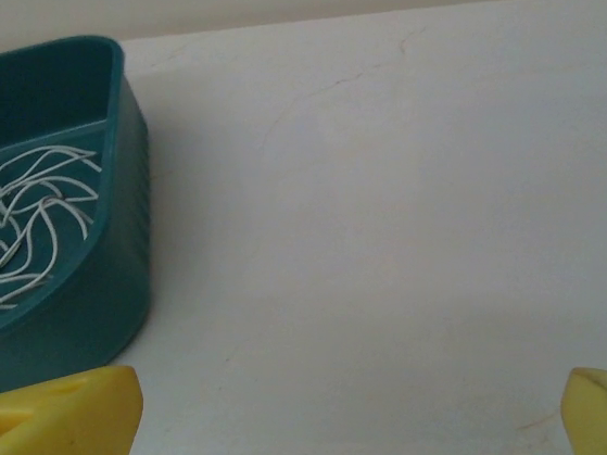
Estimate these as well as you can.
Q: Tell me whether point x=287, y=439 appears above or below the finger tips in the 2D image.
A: below
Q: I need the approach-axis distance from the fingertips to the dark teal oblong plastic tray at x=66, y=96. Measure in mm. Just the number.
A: 255
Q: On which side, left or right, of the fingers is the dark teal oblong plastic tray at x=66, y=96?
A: left
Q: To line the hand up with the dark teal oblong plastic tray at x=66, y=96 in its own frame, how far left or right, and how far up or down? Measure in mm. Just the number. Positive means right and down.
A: -210, -26
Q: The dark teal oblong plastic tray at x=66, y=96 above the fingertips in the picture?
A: yes
